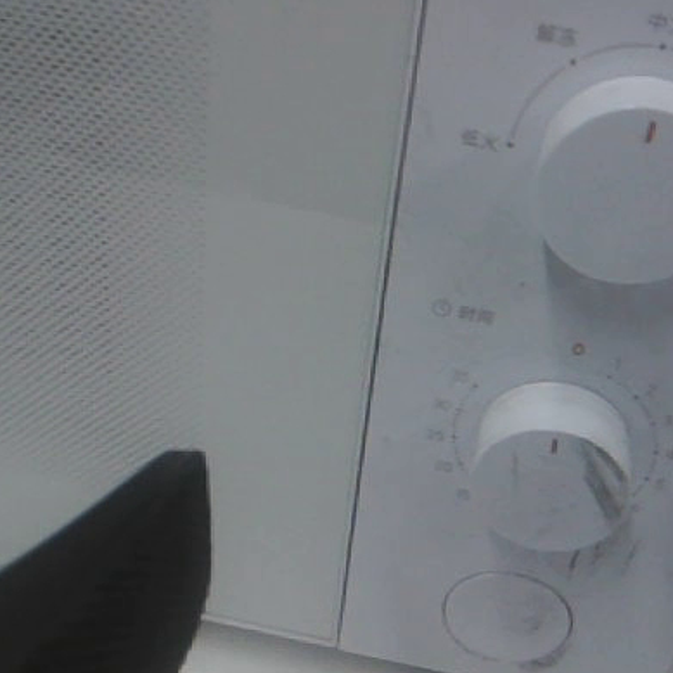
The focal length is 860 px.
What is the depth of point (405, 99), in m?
0.176
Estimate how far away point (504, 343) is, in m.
0.199
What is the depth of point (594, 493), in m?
0.195
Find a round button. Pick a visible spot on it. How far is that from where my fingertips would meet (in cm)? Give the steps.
Where the fingertips would meet: pixel (456, 510), depth ≈ 12.0 cm
Round button: pixel (506, 615), depth ≈ 24.2 cm
Ahead = object depth − fingertip depth = 24.2 − 12.0 = 12.2 cm
Right of the fingertips ≈ 1.4 cm
Down from the fingertips ≈ 6.0 cm
Distance = √(ahead² + right² + down²) = √(12.2² + 1.4² + 6.0²) = 13.7 cm
